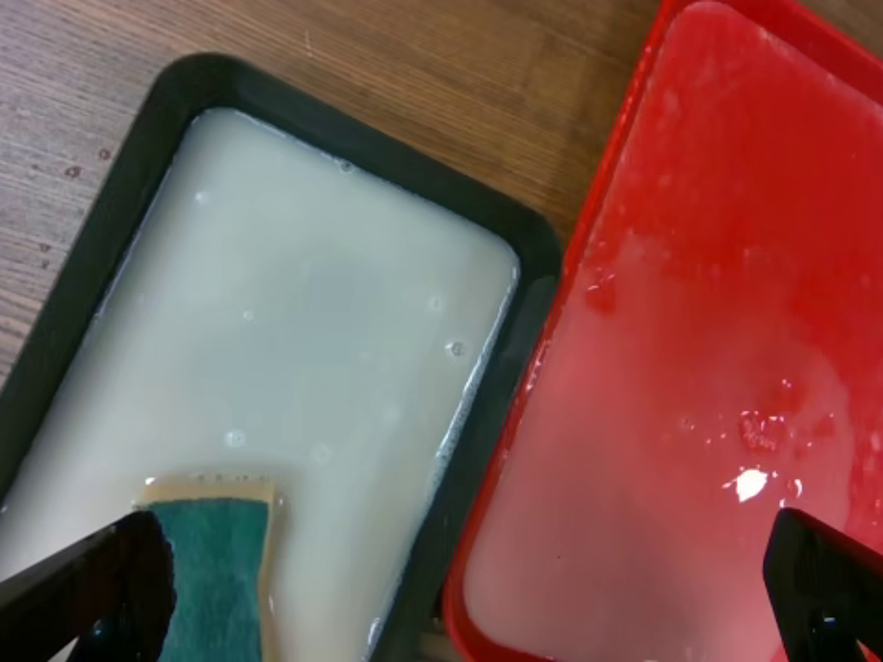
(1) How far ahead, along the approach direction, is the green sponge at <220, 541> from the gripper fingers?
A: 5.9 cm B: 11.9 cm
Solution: B
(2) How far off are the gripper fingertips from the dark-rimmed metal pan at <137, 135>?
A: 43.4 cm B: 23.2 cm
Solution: B
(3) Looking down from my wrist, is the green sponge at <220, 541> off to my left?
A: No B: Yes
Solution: B
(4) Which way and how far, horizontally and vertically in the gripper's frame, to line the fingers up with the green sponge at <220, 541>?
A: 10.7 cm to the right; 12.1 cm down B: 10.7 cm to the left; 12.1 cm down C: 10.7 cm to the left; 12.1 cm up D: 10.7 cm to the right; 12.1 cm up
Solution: B
